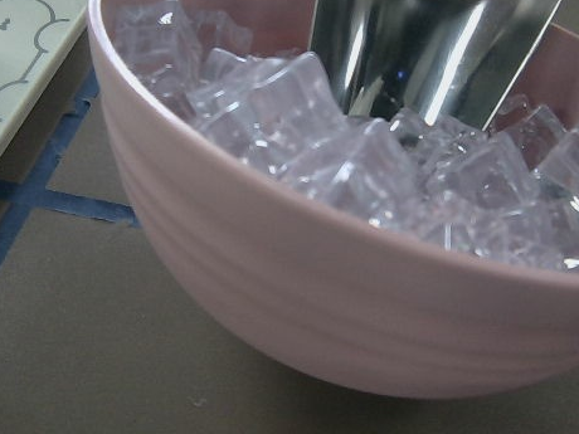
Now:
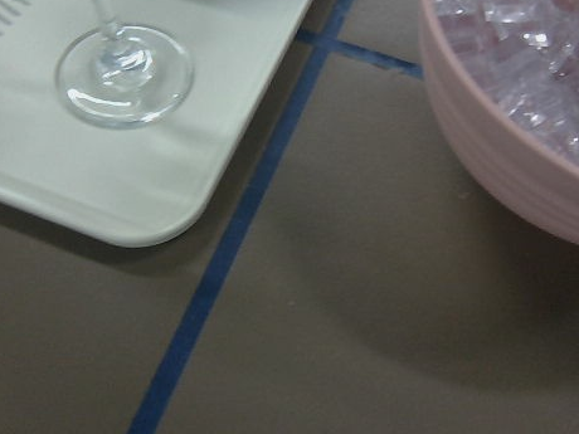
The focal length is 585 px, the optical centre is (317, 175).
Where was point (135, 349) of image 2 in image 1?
out of view
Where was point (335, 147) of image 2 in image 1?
[21, 355]
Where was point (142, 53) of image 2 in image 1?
out of view
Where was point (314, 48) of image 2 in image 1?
[9, 205]
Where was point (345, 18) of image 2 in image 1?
[61, 157]
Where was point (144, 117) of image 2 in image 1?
out of view
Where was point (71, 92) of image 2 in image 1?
out of view
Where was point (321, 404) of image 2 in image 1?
out of view
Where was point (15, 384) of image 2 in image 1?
out of view
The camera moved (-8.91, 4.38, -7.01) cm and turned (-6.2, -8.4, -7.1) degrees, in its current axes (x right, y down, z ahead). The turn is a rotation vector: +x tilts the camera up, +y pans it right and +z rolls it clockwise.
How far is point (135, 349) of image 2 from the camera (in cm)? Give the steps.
In image 1: out of view, so can't triangulate
Depth: about 24.2 cm
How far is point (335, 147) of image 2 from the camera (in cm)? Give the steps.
In image 1: (21, 355)
Lens distortion: small
Corrected for the turn = (21, 355) rotated by (6.2, 8.4, 7.1) degrees = (113, 250)
Parallax in x = 113 - 335 = -222 px
Pixels from centre = 113 - 317 = -204 px
Depth = (focal length * move right - pixels from centre * move ahead) / parallax = (585 * (-8.91) - (-204) * (-7.01)) / (-222) = (-5212.35 - 1430.04) / (-222) = -6642.39 / (-222) = 29.9 cm
